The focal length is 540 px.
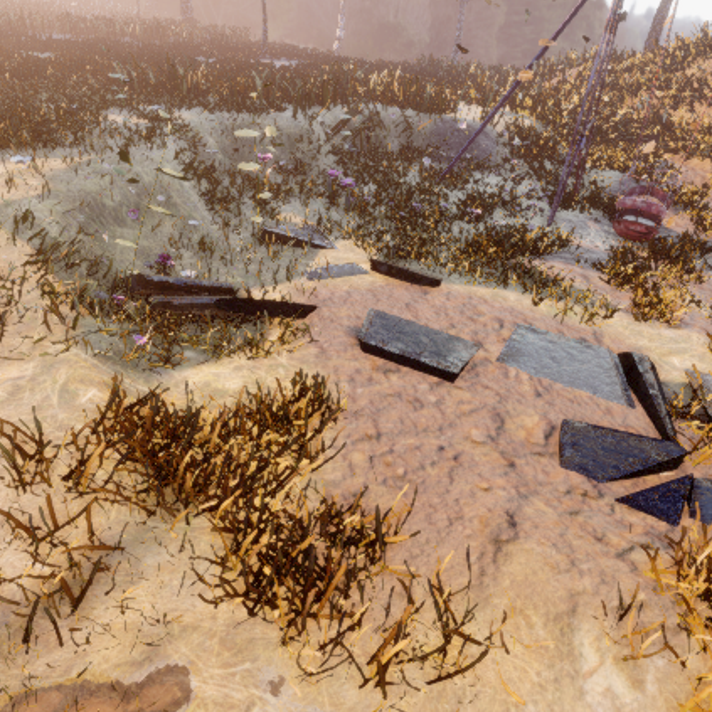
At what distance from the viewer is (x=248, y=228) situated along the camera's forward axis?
1037cm

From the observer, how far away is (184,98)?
15312 millimetres

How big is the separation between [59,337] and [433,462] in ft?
12.8

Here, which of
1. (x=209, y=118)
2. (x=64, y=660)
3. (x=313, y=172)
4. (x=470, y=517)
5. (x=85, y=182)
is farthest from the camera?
(x=209, y=118)

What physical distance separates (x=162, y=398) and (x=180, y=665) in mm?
2801

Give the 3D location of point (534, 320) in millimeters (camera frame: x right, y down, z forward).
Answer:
(2679, -521, 7798)

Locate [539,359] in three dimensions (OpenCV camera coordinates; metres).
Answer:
(2.40, 0.05, 6.78)

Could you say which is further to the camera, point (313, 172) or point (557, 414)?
point (313, 172)

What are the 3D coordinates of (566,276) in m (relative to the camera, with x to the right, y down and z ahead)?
(3.81, -1.42, 9.38)

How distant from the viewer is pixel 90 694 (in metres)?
2.99

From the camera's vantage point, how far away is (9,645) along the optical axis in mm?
3050

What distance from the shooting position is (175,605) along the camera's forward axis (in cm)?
347

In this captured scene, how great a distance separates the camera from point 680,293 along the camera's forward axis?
8760 millimetres

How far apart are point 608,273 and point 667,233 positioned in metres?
4.97

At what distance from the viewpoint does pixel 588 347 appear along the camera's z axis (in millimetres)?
6986

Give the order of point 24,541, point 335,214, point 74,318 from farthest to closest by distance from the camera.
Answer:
point 335,214 > point 74,318 > point 24,541

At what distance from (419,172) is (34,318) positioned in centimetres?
1118

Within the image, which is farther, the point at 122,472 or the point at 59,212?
the point at 59,212

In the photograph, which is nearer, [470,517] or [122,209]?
[470,517]

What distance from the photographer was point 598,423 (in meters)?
5.73

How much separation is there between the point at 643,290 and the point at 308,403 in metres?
6.20

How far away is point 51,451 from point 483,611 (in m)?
3.58

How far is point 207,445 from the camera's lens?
467cm
